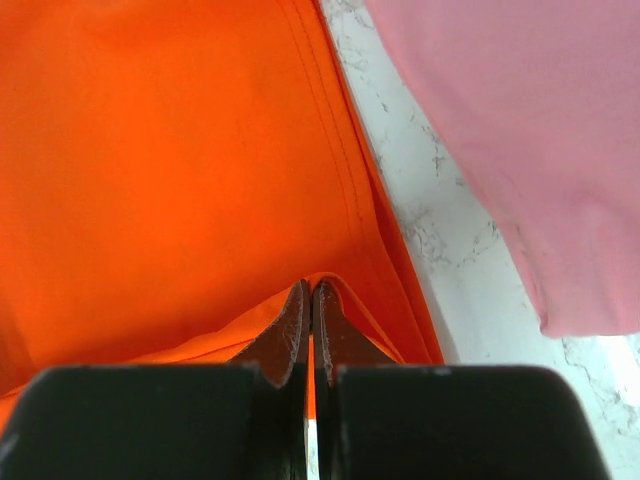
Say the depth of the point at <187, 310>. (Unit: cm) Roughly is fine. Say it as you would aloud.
twenty-five centimetres
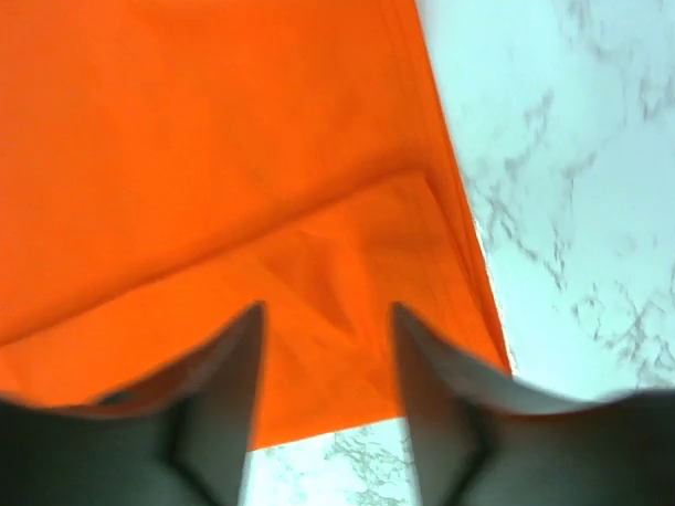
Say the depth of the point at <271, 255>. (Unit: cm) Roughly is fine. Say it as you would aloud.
twenty-three centimetres
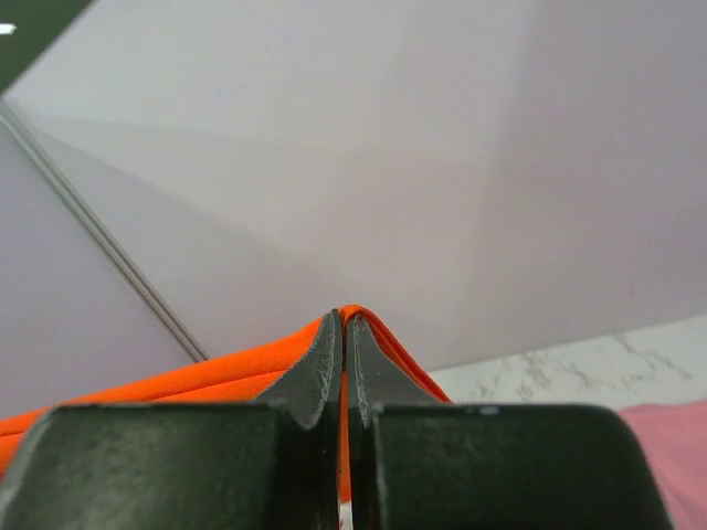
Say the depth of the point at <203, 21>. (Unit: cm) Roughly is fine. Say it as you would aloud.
sixty-nine centimetres
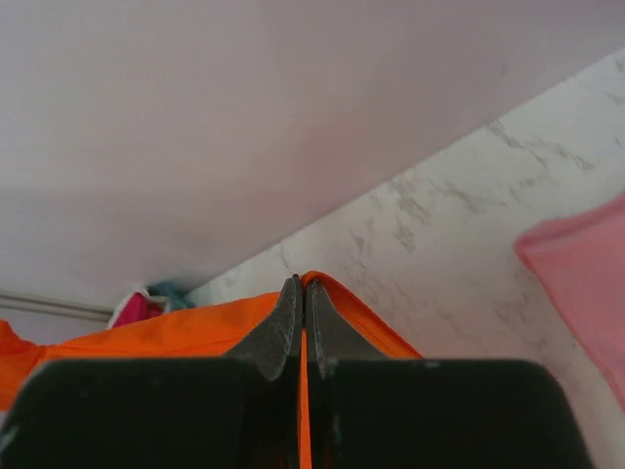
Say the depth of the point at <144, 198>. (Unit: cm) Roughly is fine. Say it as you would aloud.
sixty centimetres
